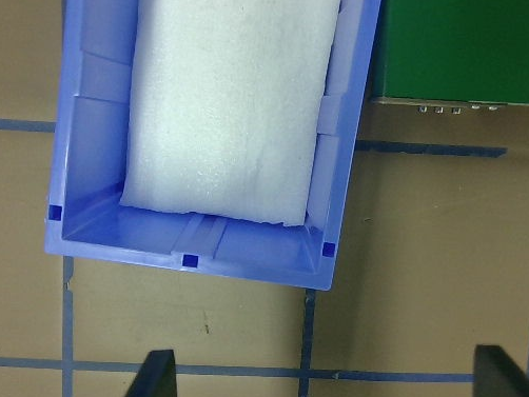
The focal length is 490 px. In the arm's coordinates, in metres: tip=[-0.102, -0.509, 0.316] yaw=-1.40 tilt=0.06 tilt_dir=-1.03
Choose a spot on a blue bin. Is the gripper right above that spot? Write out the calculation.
Blue bin: at (86, 222)
Where the gripper would land: (282, 218)
Error right in the picture ≈ -0.152 m
Error up in the picture ≈ 0.013 m
Picture right, in the arm's axes = (cos(yaw), sin(yaw)) = (cos(-1.40), sin(-1.40)) = (0.170, -0.985)
Picture up, in the arm's axes = (-sin(yaw), cos(yaw)) = (0.985, 0.170)
Move = error right * picture right + error up * picture up = -0.152 * (0.170, -0.985) + 0.013 * (0.985, 0.170) = (-0.013, 0.152) m
Goal = tip + move = (-0.102, -0.509) + (-0.013, 0.152) = (-0.115, -0.357) m
Distance to move = sqrt((-0.013)^2 + 0.152^2) = 0.153 m
Lined up (within 0.02 m)? 0.153 >= 0.02, so no
